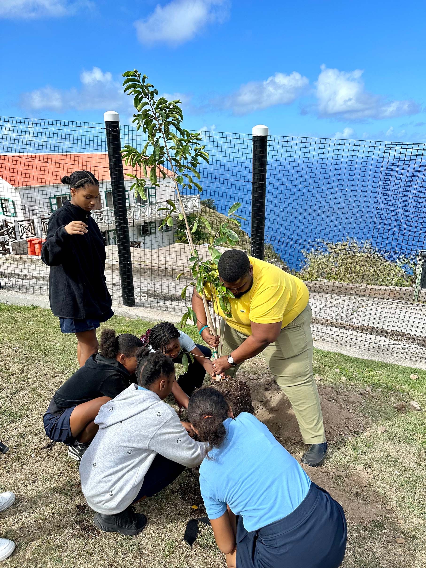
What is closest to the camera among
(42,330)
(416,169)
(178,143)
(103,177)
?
(178,143)

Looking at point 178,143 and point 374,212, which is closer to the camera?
point 178,143

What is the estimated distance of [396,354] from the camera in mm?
4773

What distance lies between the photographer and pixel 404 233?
4.80 metres

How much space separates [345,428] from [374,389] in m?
0.74

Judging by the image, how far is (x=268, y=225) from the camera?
509cm

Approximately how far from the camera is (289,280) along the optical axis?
273 centimetres

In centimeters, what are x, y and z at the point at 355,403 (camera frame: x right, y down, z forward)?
(130, 110, 361)

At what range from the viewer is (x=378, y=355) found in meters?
4.54

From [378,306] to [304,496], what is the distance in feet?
16.7

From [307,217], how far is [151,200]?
328 inches

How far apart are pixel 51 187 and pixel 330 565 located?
39.7 feet

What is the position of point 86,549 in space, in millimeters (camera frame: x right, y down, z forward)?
(-726, 1521, 2260)

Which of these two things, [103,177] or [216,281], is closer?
[216,281]

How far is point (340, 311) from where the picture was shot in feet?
19.9

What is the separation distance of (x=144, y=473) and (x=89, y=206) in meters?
1.99

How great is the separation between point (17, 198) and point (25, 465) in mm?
16953

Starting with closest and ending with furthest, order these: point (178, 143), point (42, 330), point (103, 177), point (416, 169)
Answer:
point (178, 143) → point (416, 169) → point (42, 330) → point (103, 177)

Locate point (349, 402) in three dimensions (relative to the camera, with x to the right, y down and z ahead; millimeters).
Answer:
(1254, 1087, 3627)

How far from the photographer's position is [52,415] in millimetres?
2719

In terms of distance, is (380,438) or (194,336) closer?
(380,438)

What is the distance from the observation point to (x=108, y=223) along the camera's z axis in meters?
10.7

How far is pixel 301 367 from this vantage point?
2.82 meters
